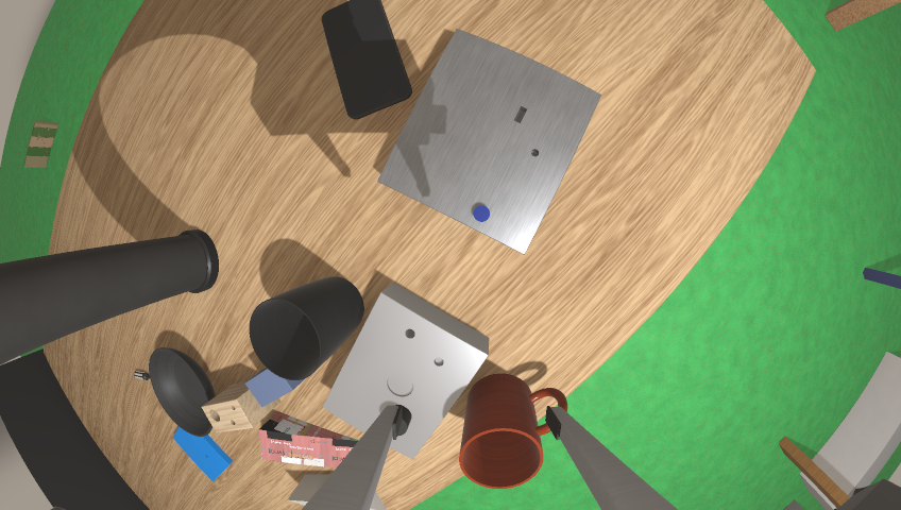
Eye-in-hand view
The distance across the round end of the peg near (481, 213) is 1.5 cm.
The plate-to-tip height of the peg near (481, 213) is 0.7 cm.
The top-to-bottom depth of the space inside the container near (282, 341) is 11.8 cm.
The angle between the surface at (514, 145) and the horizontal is 0°.
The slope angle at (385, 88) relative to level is 0°.
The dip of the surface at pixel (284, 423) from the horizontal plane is 90°.
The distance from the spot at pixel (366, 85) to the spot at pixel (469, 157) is 15.5 cm.
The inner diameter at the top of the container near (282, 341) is 7.6 cm.
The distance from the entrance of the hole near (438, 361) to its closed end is 0.6 cm.
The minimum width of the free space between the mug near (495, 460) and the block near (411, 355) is 1.6 cm.
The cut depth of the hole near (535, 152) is 1.1 cm.
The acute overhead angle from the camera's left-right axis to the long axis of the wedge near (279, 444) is 11°.
